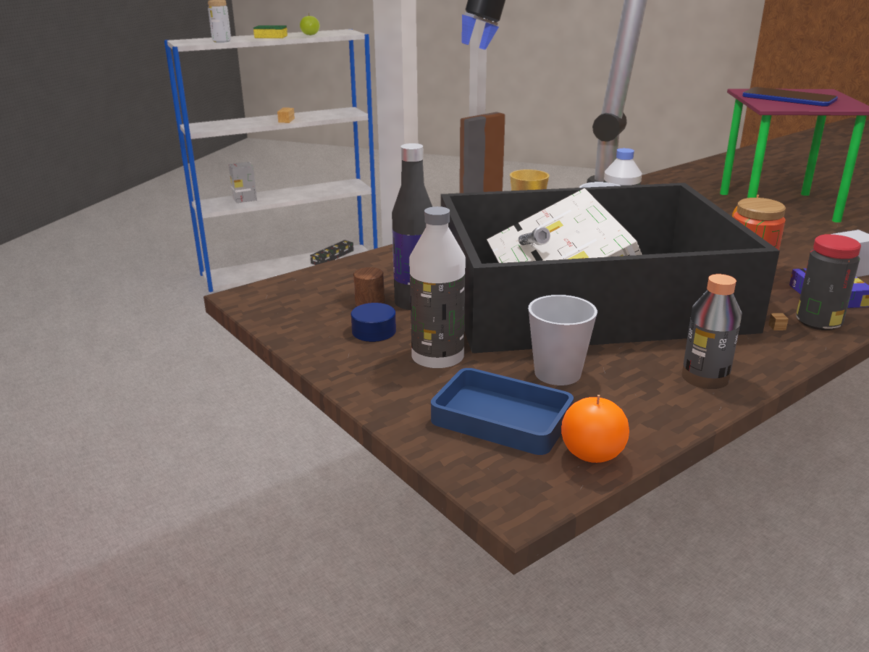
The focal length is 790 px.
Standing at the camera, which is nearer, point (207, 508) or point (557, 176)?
point (207, 508)

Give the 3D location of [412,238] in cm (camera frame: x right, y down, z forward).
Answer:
(-3.1, -12.1, 109.5)

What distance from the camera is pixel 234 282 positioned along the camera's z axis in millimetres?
2911

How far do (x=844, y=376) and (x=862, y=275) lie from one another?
48.10 inches

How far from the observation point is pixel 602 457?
2.615 ft

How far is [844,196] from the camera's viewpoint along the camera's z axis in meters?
1.44

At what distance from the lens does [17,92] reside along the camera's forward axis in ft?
10.74

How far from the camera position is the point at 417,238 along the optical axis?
1096 mm

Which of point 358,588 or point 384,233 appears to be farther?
point 384,233

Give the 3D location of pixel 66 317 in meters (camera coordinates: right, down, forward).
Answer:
(-1.251, -0.028, 2.697)

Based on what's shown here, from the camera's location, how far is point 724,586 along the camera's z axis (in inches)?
62.82

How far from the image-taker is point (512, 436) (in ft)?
2.75

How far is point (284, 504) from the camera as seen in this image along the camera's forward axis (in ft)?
6.00

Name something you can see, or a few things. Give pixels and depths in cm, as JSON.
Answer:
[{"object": "cylinder", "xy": [373, 322], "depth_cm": 104.7}, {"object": "cup", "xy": [560, 340], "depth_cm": 92.1}]

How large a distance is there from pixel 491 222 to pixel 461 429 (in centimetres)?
48.5

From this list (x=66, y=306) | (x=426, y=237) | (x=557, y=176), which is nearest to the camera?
(x=426, y=237)

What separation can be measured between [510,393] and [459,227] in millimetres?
285

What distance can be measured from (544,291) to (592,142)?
3.41 metres
